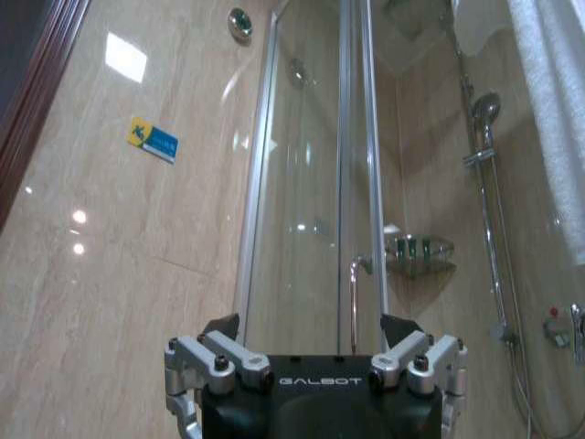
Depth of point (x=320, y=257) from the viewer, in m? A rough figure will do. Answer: 0.63 m
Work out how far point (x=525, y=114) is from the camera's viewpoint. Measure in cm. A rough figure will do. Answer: 113 cm
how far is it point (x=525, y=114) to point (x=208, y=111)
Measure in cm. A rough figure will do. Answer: 116 cm
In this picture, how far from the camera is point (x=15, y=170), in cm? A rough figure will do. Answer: 60 cm
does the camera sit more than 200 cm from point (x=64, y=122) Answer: no
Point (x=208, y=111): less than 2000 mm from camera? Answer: yes
